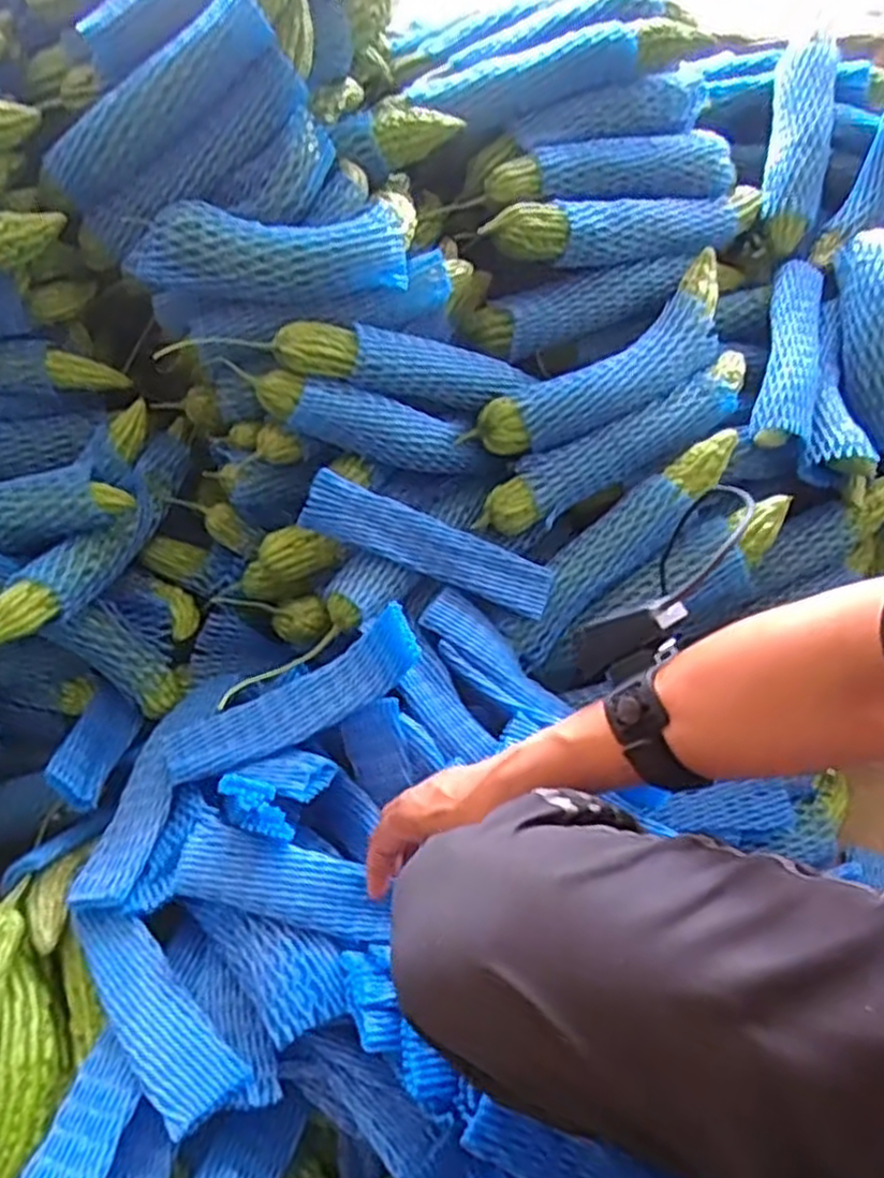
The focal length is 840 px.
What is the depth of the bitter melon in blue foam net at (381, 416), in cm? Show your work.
Edges: (244, 382), (496, 465)
True size ≈ 23.8 cm
Size in the image = √((496 − 244)² + (465 − 382)²) = 265 px
Distance = focal length × true size ÷ size in the image = 840 × 23.8 ÷ 265 = 75.4 cm
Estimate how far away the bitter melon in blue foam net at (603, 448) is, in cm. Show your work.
Edges: (473, 526), (744, 384)
True size ≈ 29.3 cm
Size in the image = √((744 − 473)² + (526 − 384)²) = 306 px
Distance = focal length × true size ÷ size in the image = 840 × 29.3 ÷ 306 = 80.4 cm
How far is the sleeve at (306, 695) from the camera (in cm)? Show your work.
Edges: (171, 783), (413, 634)
True size ≈ 22.8 cm
Size in the image = √((413 − 171)² + (783 − 634)²) = 284 px
Distance = focal length × true size ÷ size in the image = 840 × 22.8 ÷ 284 = 67.4 cm
